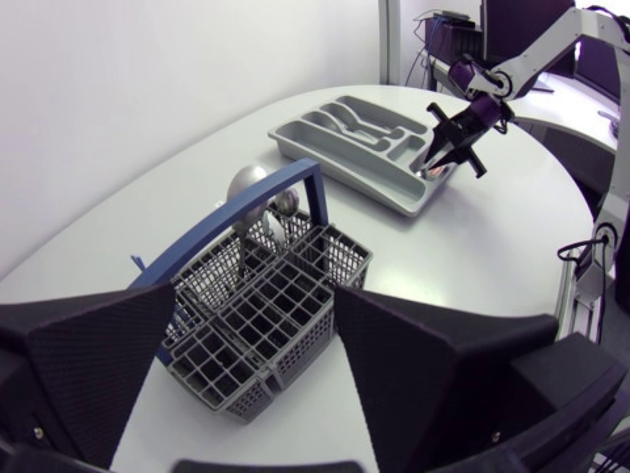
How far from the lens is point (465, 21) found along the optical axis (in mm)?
978

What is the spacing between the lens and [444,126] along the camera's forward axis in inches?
18.76

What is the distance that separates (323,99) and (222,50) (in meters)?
0.344

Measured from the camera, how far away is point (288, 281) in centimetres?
28.7

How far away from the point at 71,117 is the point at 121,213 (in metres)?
0.248

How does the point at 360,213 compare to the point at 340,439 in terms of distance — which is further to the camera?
the point at 360,213

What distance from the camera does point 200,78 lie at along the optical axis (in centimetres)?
64.5

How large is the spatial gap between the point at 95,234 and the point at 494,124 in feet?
2.628

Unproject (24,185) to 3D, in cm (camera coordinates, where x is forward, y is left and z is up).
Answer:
(40.2, 61.6, 9.7)

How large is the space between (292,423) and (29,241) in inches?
27.08

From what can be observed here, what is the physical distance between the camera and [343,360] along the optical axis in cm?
34.7

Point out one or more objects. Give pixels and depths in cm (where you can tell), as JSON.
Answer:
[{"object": "larger round bowl", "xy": [248, 179]}, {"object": "smaller round bowl", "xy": [282, 205], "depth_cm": 34.7}]

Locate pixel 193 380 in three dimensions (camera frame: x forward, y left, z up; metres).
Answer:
(0.223, 0.100, -0.128)

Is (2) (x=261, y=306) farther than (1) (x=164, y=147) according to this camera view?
No

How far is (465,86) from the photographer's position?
41.9 cm

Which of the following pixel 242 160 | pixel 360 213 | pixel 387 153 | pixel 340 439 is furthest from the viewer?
pixel 242 160

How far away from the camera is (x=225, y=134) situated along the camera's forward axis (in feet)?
2.411

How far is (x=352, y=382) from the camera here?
0.327 meters
